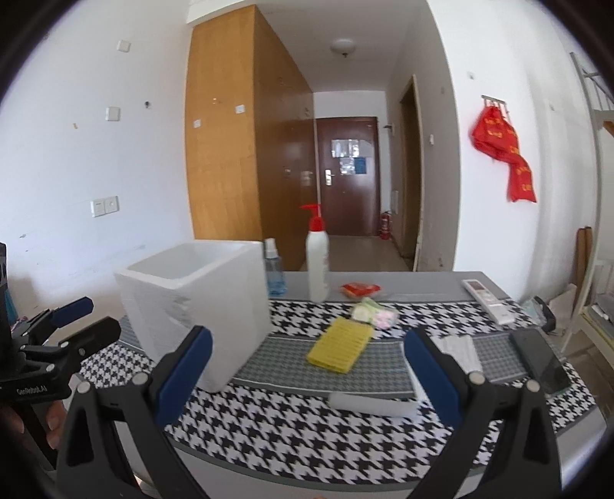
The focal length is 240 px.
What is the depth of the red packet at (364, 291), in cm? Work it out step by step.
True size ≈ 8.2 cm
Edges: (342, 291), (379, 291)
Size in pixels = 379 − 342 = 37 px
Distance from the camera = focal length × true size / size in pixels = 240 × 8.2 / 37 = 53.2 cm
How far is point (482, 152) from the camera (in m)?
0.998
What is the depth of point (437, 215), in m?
1.569
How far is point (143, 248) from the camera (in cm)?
118.4
